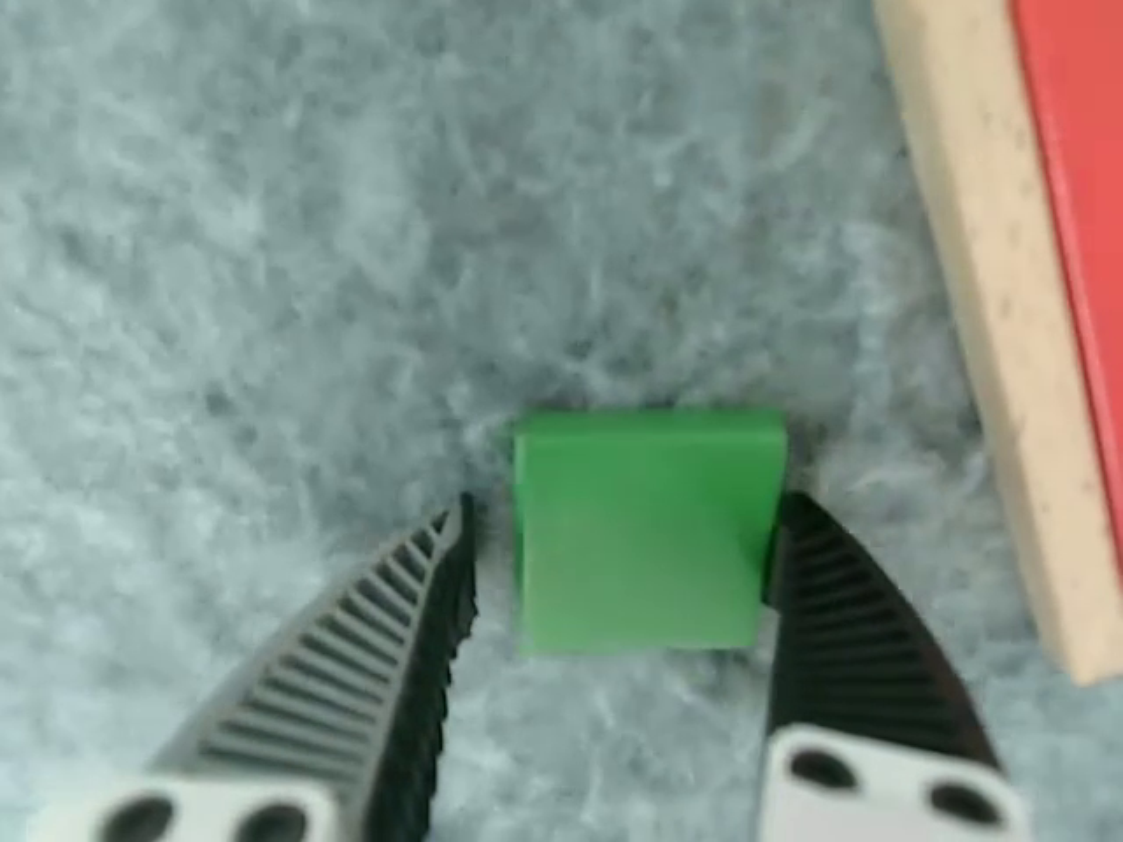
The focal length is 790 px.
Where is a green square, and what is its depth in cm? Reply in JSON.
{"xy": [644, 509], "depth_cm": 10.5}
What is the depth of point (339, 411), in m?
0.108
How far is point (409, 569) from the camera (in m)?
0.105
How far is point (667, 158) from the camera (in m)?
0.096
